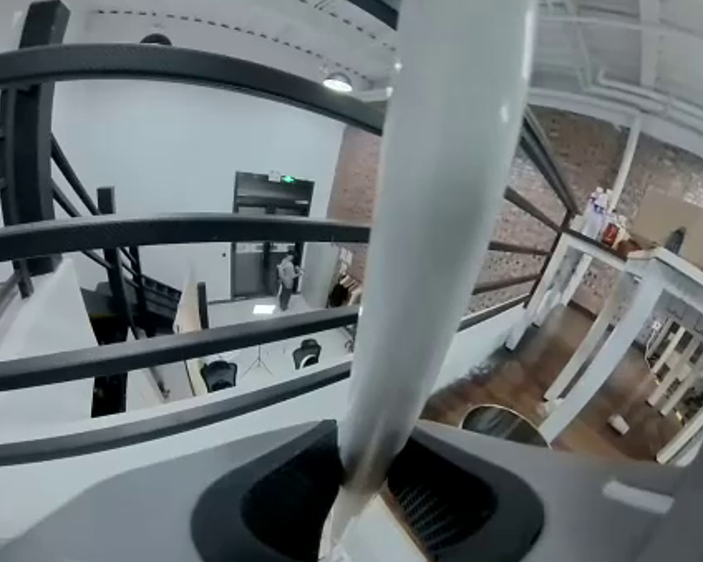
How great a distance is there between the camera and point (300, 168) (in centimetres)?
565.5

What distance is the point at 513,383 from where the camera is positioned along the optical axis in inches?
40.68

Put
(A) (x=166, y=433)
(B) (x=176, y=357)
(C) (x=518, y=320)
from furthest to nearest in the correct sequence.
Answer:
(C) (x=518, y=320) → (A) (x=166, y=433) → (B) (x=176, y=357)

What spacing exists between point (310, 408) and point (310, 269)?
21.298ft

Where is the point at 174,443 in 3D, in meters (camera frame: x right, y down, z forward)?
(-0.419, 0.372, 0.447)

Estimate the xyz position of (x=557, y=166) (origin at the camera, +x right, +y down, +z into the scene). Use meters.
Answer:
(0.869, -0.506, 0.837)

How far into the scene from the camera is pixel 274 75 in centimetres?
23.8

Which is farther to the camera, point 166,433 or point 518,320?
point 518,320

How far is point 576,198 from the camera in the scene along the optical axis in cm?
246.5

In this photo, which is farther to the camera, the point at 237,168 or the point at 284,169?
the point at 284,169

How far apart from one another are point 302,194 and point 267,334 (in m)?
6.276

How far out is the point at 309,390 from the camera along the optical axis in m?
0.552

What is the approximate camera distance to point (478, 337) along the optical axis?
1133 mm

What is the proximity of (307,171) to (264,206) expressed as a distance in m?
1.326

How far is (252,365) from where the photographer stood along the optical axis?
4.474m

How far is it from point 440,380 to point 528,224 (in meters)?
3.170

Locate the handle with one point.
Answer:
[435, 181]

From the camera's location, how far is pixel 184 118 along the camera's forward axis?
3665 mm
